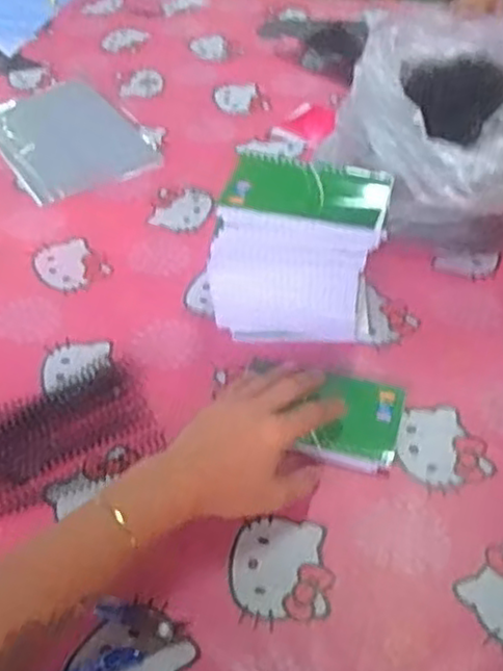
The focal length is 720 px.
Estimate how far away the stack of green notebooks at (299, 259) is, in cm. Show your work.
Edges: (311, 160), (282, 341)
True size ≈ 16.3 cm
Size in the image = sqrt((311 - 282)^2 + (341 - 160)^2) = 183 px
Distance = focal length * true size / size in the image = 720 * 16.3 / 183 = 64.1 cm
